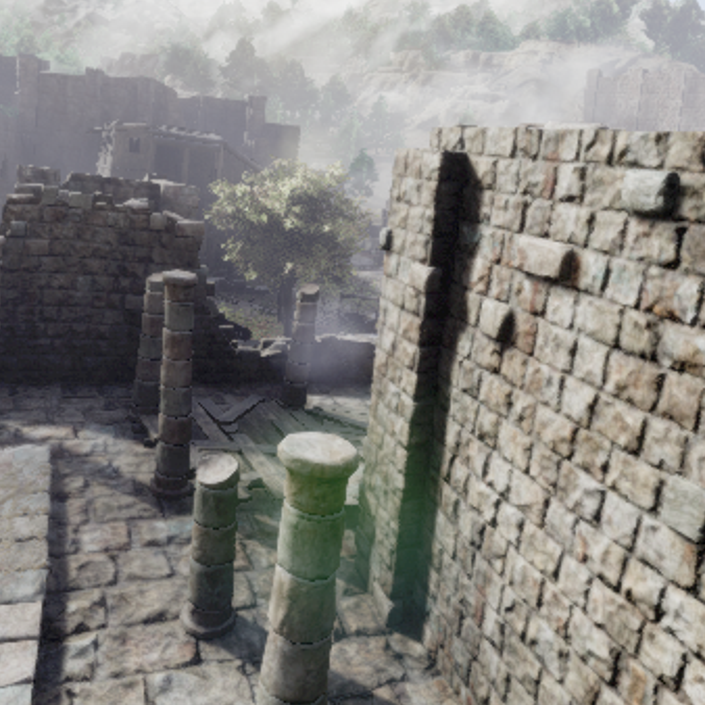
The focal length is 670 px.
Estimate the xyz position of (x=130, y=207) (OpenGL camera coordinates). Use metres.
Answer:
(-5.66, 3.72, -16.32)

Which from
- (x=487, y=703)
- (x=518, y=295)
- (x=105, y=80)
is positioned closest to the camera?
(x=518, y=295)

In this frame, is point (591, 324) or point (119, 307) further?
point (119, 307)

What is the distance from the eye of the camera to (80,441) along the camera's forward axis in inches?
550

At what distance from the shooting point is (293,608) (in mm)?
5527

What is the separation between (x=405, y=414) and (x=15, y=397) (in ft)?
35.2

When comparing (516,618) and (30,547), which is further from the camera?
(30,547)

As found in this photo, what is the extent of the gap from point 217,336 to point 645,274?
13792 millimetres

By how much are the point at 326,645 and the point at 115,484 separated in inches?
311

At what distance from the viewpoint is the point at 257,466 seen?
44.5ft

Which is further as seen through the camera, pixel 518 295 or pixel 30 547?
pixel 30 547

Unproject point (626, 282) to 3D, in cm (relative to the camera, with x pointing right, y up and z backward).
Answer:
(249, 68, -621)

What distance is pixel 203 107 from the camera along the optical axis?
204 feet

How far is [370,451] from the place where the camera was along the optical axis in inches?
409

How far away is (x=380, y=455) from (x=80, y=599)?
4.48 meters

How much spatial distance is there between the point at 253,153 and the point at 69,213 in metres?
42.5

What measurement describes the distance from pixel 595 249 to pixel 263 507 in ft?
26.6

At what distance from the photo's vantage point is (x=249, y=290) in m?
40.4

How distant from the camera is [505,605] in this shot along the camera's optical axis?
313 inches

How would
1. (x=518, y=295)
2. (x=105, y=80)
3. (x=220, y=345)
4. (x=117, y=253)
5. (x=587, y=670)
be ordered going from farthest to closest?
(x=105, y=80) > (x=220, y=345) > (x=117, y=253) > (x=518, y=295) > (x=587, y=670)

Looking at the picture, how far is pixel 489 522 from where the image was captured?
8.17 m

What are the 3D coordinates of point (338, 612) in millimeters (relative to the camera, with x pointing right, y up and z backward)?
(-225, -3520, -10155)

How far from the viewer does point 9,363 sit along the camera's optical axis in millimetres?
16335
